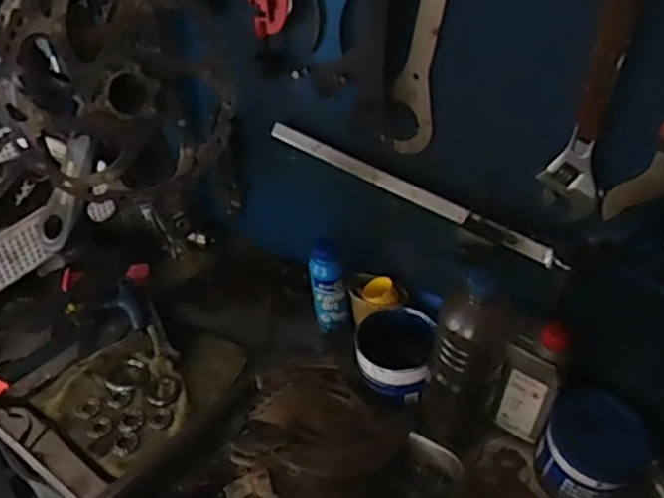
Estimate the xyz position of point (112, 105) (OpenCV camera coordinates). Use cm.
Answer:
(-18.7, -12.3, 55.4)

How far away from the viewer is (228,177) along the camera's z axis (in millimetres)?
945

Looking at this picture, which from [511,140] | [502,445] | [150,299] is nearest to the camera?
[511,140]

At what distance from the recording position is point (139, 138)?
1.946 ft

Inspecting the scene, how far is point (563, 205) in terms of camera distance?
621 mm

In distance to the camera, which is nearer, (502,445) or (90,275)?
(502,445)

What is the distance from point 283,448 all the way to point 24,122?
386mm

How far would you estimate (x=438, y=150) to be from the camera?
69.4cm

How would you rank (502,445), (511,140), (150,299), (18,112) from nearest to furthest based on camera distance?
(18,112)
(511,140)
(502,445)
(150,299)

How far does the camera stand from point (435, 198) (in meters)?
0.705

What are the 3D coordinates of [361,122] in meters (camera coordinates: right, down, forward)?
(0.034, -0.144, 0.728)

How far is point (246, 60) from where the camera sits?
79.5cm

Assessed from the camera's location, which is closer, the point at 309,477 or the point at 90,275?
the point at 309,477

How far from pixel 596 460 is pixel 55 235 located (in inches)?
22.93

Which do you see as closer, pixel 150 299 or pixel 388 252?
pixel 388 252

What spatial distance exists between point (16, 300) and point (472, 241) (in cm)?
66.5

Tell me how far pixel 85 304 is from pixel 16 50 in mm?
479

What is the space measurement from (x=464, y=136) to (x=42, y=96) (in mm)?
395

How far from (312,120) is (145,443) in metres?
0.440

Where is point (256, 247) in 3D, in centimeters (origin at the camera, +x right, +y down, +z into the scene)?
(-11.7, -0.2, 99.6)

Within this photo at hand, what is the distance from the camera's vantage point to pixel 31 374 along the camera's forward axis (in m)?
0.841

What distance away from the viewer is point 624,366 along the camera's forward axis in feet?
2.212

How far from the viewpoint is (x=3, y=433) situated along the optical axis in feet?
2.554
